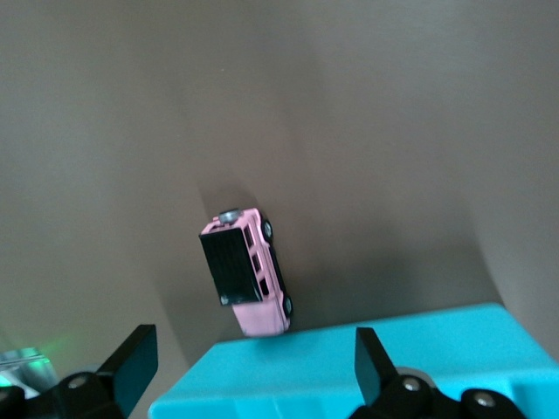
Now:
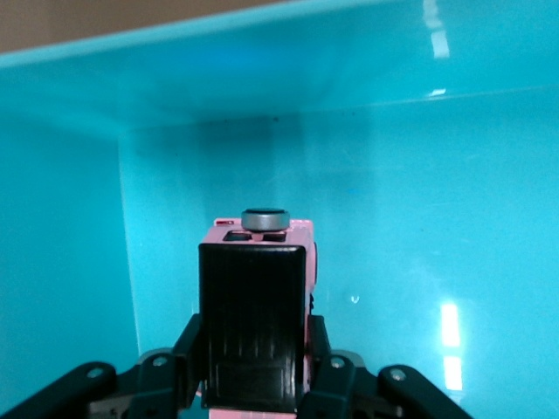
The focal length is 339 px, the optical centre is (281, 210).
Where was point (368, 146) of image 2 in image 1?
hidden
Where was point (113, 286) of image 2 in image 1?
out of view
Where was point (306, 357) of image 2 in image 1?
on the gripper
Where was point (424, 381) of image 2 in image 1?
on the gripper
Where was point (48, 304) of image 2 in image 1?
out of view
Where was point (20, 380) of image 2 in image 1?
out of view
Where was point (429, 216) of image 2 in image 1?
hidden
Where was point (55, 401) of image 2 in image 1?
on the gripper
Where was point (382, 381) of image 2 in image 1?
on the gripper
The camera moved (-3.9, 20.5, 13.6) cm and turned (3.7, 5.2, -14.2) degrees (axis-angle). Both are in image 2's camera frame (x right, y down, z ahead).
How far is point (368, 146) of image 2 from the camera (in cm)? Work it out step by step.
In image 1: hidden, so can't triangulate
Estimated depth ~ 19.3 cm
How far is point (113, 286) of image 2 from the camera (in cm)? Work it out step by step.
In image 1: out of view, so can't triangulate
Estimated depth ~ 22.4 cm
